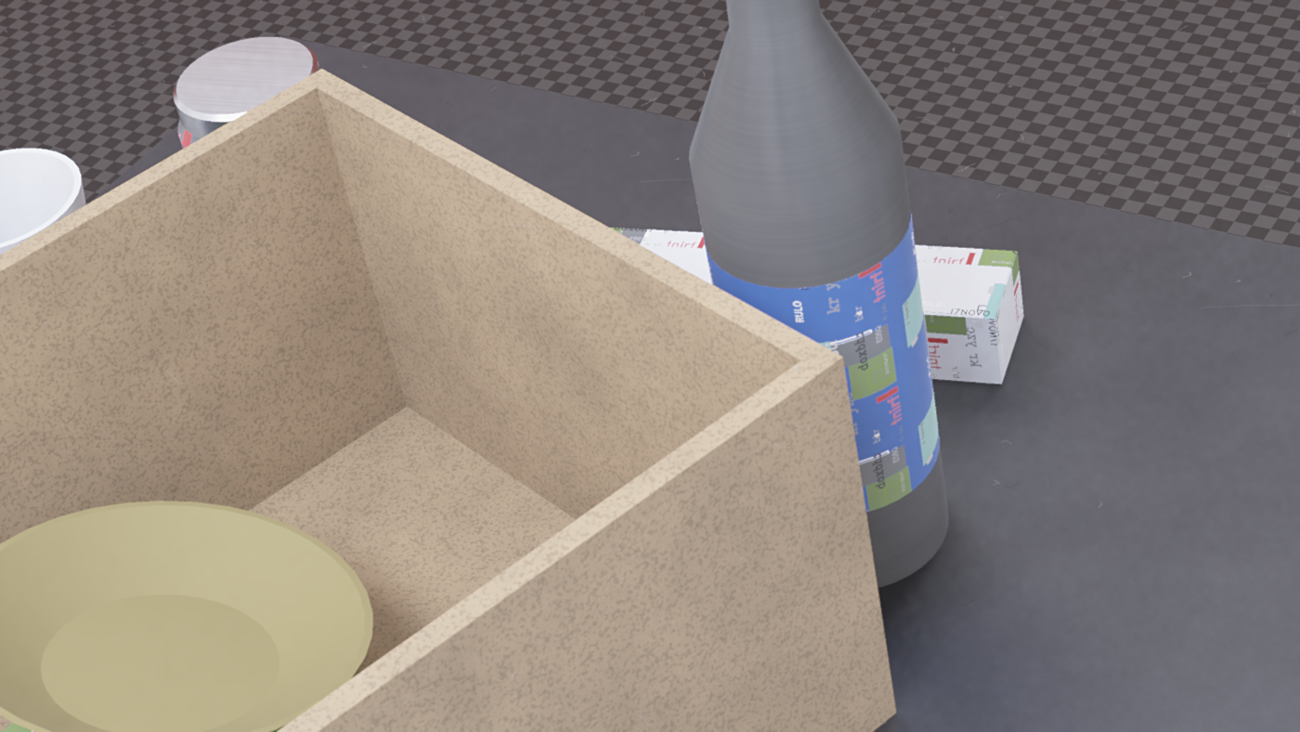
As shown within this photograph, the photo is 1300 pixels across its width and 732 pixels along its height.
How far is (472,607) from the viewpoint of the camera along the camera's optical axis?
2.719ft

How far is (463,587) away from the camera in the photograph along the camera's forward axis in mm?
1085

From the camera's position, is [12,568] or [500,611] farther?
[12,568]

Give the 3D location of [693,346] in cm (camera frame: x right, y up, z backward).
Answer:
(1.5, 0.7, -94.9)

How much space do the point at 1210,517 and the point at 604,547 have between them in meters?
0.306

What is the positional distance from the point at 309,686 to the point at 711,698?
154 mm

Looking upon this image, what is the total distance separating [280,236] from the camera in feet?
3.597

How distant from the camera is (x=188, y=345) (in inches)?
42.80

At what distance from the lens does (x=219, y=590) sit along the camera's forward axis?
40.72 inches

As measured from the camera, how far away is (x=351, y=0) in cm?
277.9

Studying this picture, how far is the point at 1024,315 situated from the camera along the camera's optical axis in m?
1.166

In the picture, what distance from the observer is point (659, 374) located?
3.215 feet

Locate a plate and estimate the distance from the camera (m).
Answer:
[174, 620], 1.019 m

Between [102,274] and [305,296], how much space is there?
0.100 metres

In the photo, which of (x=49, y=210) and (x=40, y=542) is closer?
(x=40, y=542)

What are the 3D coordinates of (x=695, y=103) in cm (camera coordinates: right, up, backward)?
(4.2, 24.5, -252.7)

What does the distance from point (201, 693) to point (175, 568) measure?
0.238 feet

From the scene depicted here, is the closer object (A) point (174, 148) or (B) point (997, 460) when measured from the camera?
(B) point (997, 460)
